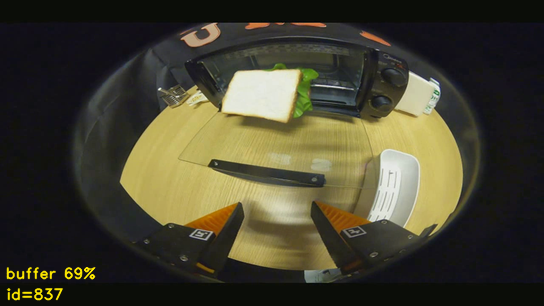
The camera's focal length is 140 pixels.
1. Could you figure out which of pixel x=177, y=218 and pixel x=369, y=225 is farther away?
Pixel x=177, y=218.
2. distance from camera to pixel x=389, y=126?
20.6cm.
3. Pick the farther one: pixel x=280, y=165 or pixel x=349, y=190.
Pixel x=280, y=165.
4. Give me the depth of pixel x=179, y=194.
21.1cm.
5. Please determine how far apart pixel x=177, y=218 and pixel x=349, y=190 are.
29.4cm.
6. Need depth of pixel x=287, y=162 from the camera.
20.8cm.
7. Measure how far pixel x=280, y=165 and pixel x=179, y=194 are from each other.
20.0cm.
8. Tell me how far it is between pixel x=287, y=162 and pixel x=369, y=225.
15.2cm.
